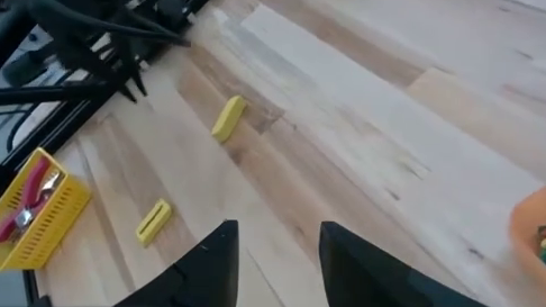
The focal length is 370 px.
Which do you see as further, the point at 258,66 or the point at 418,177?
the point at 258,66

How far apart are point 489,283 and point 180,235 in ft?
0.97

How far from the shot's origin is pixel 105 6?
1.065 feet

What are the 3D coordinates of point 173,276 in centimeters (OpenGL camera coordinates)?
(-1.9, -2.4, -6.8)

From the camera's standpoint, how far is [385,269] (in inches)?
2.93

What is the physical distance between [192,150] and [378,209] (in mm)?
243

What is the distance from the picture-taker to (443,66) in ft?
1.22

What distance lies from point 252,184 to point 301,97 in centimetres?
11.7

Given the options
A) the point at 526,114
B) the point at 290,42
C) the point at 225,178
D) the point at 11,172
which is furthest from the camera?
the point at 11,172

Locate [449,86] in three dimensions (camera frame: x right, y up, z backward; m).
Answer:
(0.165, 0.063, -0.359)

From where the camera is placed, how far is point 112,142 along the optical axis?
0.54m

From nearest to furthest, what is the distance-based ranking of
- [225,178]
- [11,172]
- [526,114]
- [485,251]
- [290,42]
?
1. [485,251]
2. [526,114]
3. [225,178]
4. [290,42]
5. [11,172]

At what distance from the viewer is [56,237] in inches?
18.70

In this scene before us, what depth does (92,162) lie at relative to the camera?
540 millimetres

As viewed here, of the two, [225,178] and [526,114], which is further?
[225,178]

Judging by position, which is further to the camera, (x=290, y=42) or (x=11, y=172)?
(x=11, y=172)

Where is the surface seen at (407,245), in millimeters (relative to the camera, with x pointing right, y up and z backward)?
(110, -76, -305)

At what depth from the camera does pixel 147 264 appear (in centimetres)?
40.5

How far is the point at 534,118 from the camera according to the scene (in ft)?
1.03

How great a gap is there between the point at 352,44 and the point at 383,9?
5.4 cm

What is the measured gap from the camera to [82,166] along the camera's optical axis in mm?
547

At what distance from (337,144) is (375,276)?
1.026 ft

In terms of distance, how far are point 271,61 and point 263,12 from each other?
0.10m
